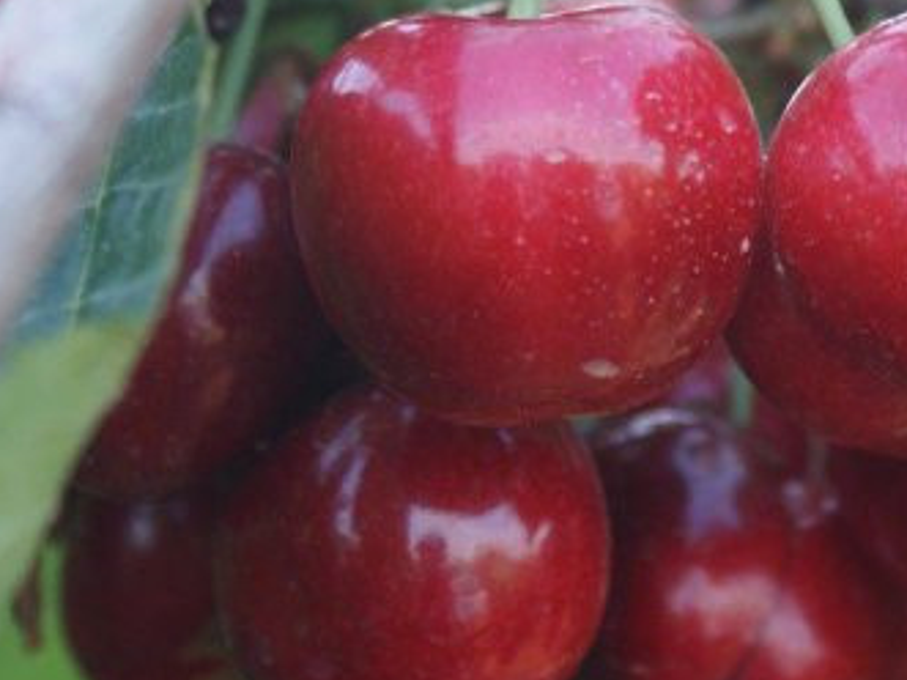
the cherry stem @ (256, 6) depth: 24.5 cm
viewer distance to the surface at (702, 552): 24.6 cm
foreground pick, the surface at (708, 599) vs the surface at (524, 34): The surface at (524, 34)
measured depth of the shiny red cherry @ (530, 204): 20.7 cm
the surface at (664, 270) observed depth: 20.9 cm
